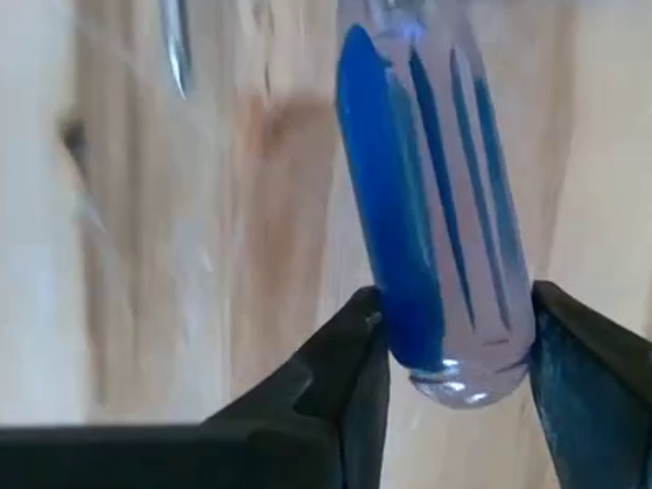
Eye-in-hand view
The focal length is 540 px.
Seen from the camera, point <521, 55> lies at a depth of 14.4 cm.
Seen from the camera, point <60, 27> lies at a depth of 13.3 cm.
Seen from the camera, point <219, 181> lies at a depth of 14.3 cm.
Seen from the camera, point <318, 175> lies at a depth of 14.5 cm.
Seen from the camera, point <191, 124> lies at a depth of 13.9 cm.
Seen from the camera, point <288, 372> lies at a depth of 7.2 cm.
